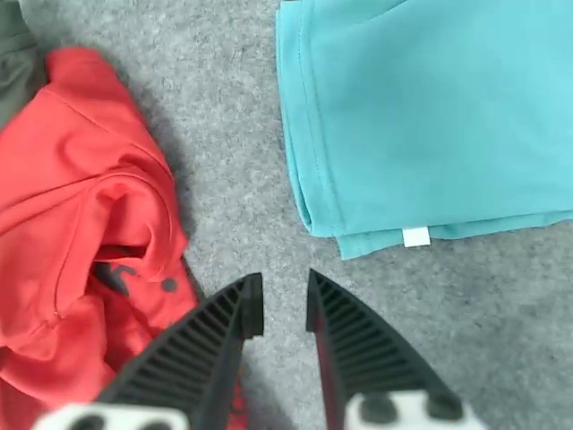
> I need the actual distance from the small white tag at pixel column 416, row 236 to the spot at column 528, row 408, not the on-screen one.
11.9 cm
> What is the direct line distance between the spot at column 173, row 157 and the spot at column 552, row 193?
21.8 cm
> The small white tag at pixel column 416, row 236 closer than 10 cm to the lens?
no
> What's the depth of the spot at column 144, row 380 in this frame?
8.4 cm
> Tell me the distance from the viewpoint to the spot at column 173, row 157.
25.1 cm
